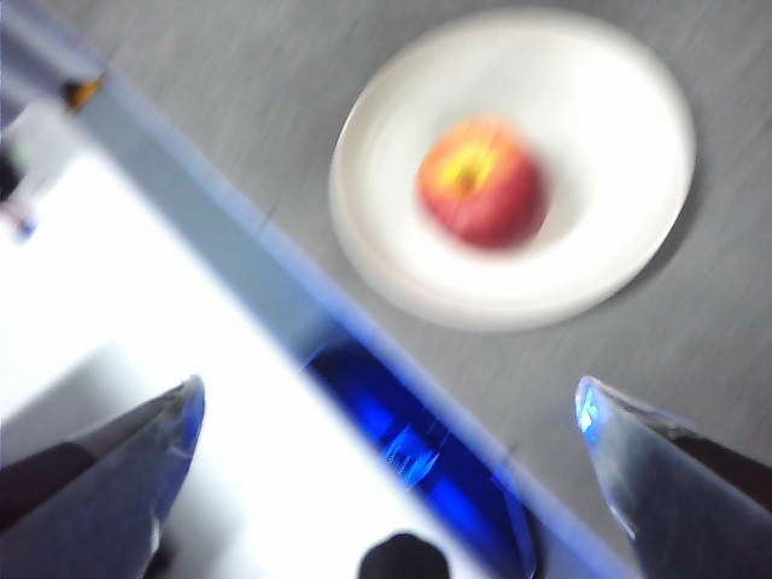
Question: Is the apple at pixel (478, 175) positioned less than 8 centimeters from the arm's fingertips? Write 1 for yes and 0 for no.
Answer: 0

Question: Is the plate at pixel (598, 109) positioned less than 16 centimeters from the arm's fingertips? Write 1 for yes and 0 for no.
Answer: 0

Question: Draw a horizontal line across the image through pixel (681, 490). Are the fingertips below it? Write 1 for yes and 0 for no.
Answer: 0

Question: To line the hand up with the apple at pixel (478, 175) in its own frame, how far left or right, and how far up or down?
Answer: right by 4.1 centimeters, up by 2.7 centimeters

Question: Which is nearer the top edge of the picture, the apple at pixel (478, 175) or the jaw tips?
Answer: the apple at pixel (478, 175)

